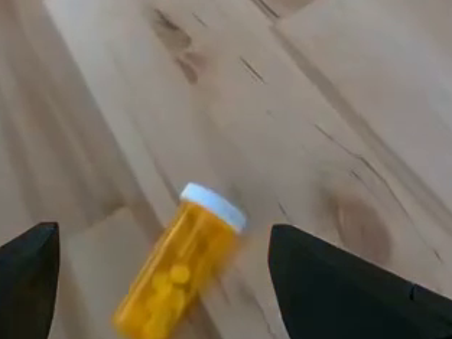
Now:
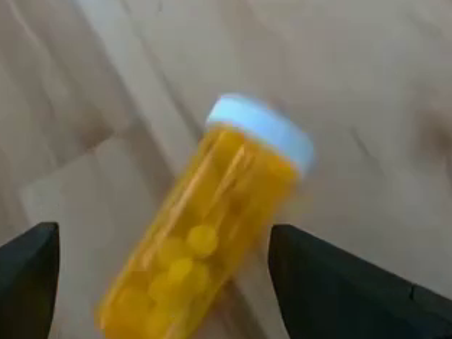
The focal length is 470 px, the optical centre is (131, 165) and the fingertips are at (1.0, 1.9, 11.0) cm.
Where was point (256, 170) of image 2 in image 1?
[211, 227]
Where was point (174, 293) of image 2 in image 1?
[161, 307]
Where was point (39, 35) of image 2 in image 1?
[77, 139]
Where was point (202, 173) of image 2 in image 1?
[177, 230]
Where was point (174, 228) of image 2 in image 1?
[159, 264]
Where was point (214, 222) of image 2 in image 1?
[185, 261]
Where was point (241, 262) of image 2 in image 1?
[203, 286]
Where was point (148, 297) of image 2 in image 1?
[146, 309]
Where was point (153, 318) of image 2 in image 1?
[149, 323]
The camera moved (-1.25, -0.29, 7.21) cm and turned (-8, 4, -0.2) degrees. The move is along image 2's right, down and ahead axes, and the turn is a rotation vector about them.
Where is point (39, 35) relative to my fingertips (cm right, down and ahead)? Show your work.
Match in image 1: (77, 139)
Lens distortion: small
With the camera's turn undone = (77, 139) rotated by (8, -4, 0.2) degrees = (42, 71)
Parallax in y = 71 - 35 = 36 px
Pixels from centre = 71 - 165 = -94 px
Depth = (focal length * move down - pixels from centre * move ahead) / parallax = (470 * (-0.29) - (-94) * 7.21) / 36 = (-136.3 - (-677.74)) / 36 = 541.44 / 36 = 15.0 cm
Right of the camera = (x - centre x) * depth / focal length = (39 - 131) * 15.0 / 470 = -2.9 cm
Down from the camera = (y - centre y) * depth / focal length = (35 - 165) * 15.0 / 470 = -4.1 cm
From the fingertips = (right, down, depth) - fingertips = (-2.9, -4.1, 15.0) - (1.0, 1.9, 11.0) = (-3.9, -6.0, 4.0) cm
Is that point where the fingertips would close? no
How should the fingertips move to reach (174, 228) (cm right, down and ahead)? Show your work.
Match in image 1: (159, 264)
Lens distortion: small
With the camera's turn undone = (159, 264) rotated by (8, -4, 0.2) degrees = (126, 197)
Parallax in x = 126 - 174 = -48 px
Pixels from centre = 126 - 131 = -5 px
Depth = (focal length * move right - pixels from centre * move ahead) / parallax = (470 * (-1.25) - (-5) * 7.21) / (-48) = (-587.5 - (-36.05)) / (-48) = -551.45 / (-48) = 11.5 cm
Right of the camera = (x - centre x) * depth / focal length = (174 - 131) * 11.5 / 470 = 1.1 cm
Down from the camera = (y - centre y) * depth / focal length = (228 - 165) * 11.5 / 470 = 1.5 cm
From the fingertips = (right, down, depth) - fingertips = (1.1, 1.5, 11.5) - (1.0, 1.9, 11.0) = (0.1, -0.4, 0.5) cm
Is that point where the fingertips would close? maybe
